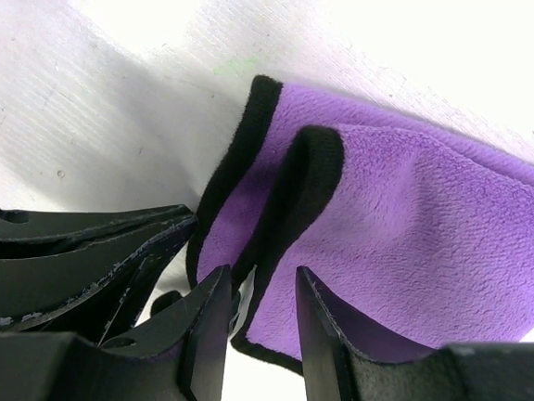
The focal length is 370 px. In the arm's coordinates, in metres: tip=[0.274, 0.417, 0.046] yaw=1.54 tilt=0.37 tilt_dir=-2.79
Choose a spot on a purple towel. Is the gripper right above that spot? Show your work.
Purple towel: pixel (426, 226)
Spot straight below the gripper: (265, 261)
Gap right in the image ≈ 0.060 m
Gap up in the image ≈ 0.025 m
Image right, in the arm's axes = (cos(yaw), sin(yaw)) = (cos(1.54), sin(1.54)) = (0.031, 1.000)
Image up, in the arm's axes = (-sin(yaw), cos(yaw)) = (-1.000, 0.031)
Move = gap right × image right + gap up × image up = 0.060 × (0.031, 1.000) + 0.025 × (-1.000, 0.031) = (-0.023, 0.061) m
Target = tip + move = (0.274, 0.417) + (-0.023, 0.061) = (0.251, 0.478) m
Distance to move = √((-0.023)² + 0.061²) = 0.065 m
Lined up (within 0.02 m)? 0.065 ≥ 0.02, so no
